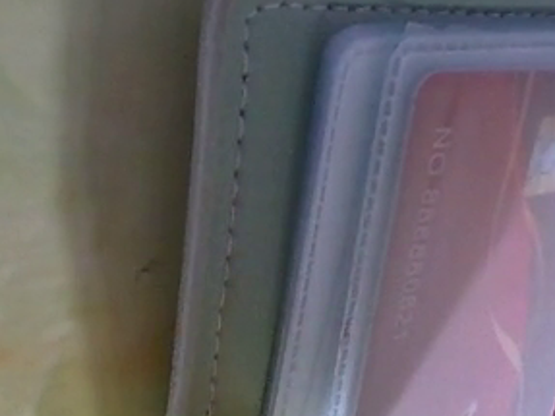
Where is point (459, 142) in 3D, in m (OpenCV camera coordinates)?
(0.021, -0.007, 0.087)

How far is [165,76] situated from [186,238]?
0.02m

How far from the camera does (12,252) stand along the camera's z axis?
0.230ft

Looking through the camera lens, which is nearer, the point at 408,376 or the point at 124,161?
the point at 124,161

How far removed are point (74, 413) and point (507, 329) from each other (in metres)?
0.06

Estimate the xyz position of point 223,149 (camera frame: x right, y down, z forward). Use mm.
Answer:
(-5, -6, 75)

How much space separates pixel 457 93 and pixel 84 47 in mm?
40

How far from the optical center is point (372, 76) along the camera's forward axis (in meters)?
0.08

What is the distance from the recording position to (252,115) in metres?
0.07

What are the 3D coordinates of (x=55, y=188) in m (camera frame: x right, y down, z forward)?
(-0.020, -0.002, 0.070)

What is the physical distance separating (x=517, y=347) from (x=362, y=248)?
0.133 ft

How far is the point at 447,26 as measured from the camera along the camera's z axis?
8.2 cm

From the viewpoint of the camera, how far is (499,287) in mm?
102

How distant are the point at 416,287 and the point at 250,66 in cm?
3.5

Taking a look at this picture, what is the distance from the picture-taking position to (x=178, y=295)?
8.3cm

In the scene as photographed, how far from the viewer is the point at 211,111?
73mm

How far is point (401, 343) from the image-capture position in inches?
3.68

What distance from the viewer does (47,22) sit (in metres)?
0.07

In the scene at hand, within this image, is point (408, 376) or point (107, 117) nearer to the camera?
point (107, 117)
